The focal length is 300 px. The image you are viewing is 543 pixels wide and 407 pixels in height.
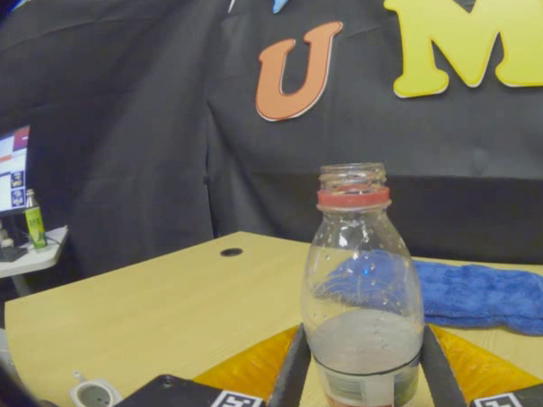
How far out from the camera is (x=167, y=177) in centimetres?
104.1

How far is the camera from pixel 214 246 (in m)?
0.794

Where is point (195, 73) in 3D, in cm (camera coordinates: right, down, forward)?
(-36.7, -59.8, 108.7)

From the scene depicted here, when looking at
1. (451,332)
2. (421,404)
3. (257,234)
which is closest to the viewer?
(421,404)

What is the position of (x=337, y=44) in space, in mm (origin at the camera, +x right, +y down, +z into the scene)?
(132, -455, 613)

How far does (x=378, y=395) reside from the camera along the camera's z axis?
0.106 metres

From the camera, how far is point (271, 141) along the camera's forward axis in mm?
799

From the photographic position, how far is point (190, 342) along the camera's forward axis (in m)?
0.344

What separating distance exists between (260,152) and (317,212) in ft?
0.895

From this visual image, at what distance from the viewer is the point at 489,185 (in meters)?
0.364

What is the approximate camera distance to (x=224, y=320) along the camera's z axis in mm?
390

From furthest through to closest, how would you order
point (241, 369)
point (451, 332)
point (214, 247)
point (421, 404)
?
point (214, 247) > point (451, 332) > point (421, 404) > point (241, 369)

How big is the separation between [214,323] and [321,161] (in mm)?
457

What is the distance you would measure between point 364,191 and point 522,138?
1.332 ft

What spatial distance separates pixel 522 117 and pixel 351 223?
0.422m

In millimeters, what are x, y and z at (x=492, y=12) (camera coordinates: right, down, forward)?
(346, -403, 290)

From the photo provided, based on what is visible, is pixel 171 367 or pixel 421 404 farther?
pixel 171 367

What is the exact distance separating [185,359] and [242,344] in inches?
3.19

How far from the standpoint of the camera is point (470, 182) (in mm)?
390

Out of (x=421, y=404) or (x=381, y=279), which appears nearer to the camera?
(x=381, y=279)

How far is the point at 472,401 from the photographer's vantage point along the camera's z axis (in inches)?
2.01

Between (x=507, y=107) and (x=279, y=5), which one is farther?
(x=279, y=5)

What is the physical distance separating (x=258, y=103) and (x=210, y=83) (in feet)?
1.299
